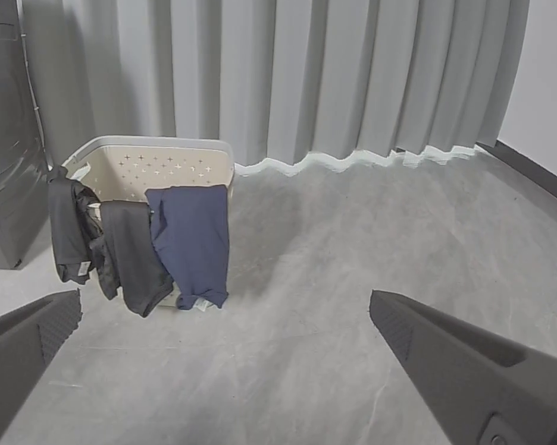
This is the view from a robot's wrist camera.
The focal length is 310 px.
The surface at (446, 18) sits 1070 millimeters from the camera.
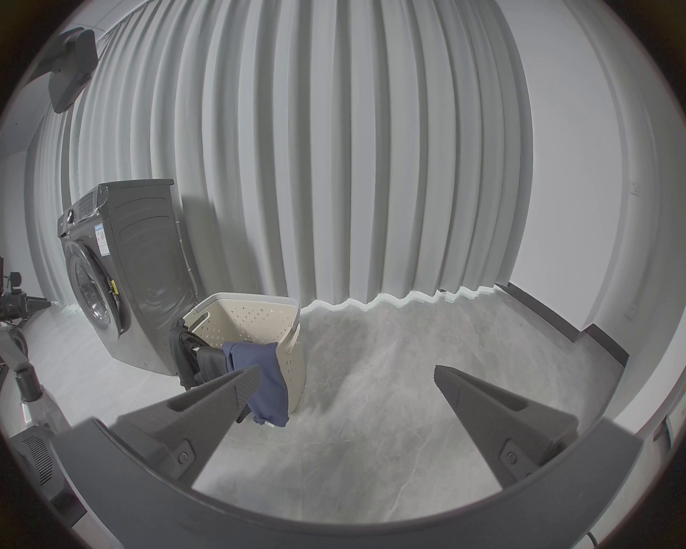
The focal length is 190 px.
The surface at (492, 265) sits 1169 millimeters from the camera.
